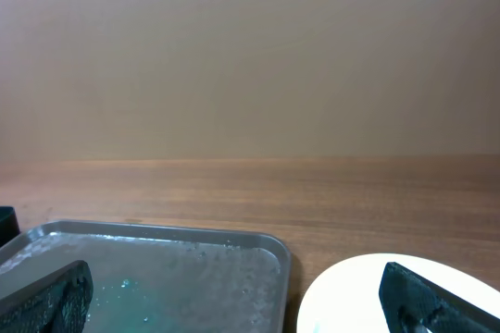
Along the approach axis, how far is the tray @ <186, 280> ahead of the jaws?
18.8 centimeters more.
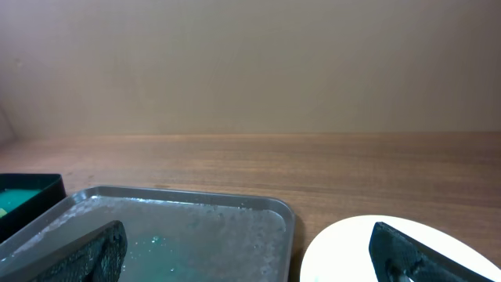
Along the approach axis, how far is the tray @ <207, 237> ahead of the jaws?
18.8 centimeters more.
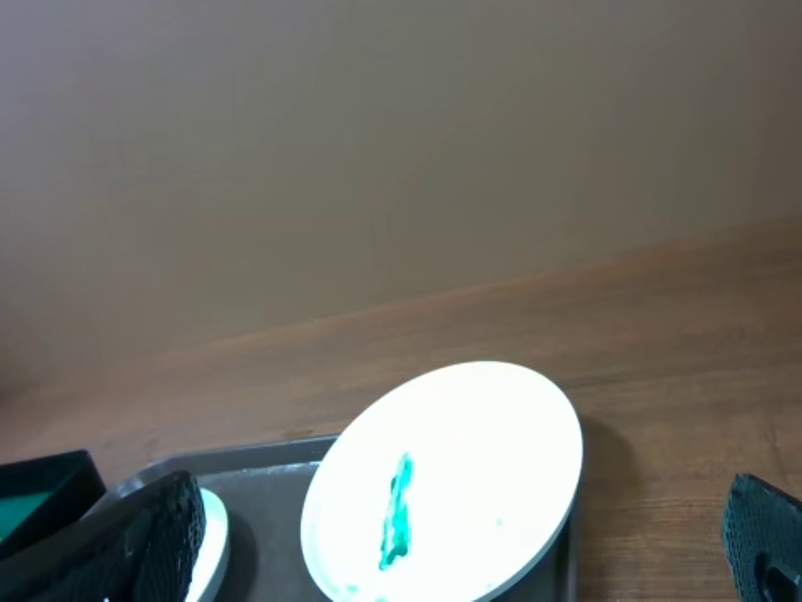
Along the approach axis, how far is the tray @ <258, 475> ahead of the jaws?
26.8 centimeters more.
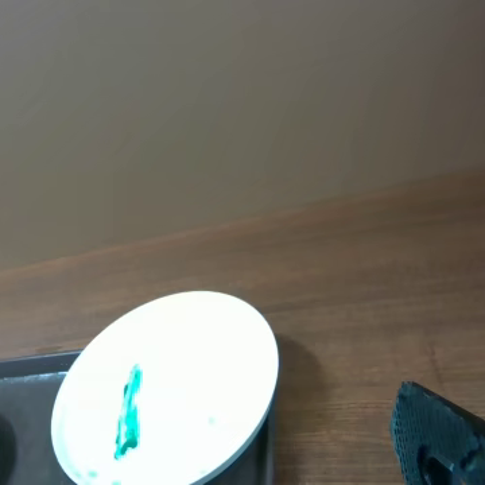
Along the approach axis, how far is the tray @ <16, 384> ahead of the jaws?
26.6 centimeters more.
